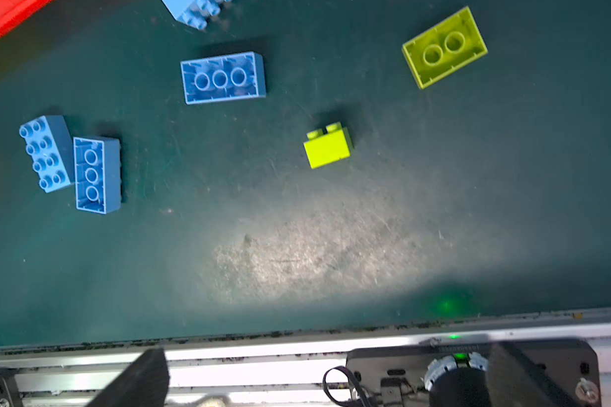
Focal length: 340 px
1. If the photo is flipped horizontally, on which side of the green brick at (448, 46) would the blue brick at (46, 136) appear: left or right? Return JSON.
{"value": "right"}
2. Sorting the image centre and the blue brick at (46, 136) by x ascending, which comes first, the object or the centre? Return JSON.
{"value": "the object"}
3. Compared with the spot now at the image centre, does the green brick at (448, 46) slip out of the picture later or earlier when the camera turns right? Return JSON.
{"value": "later"}
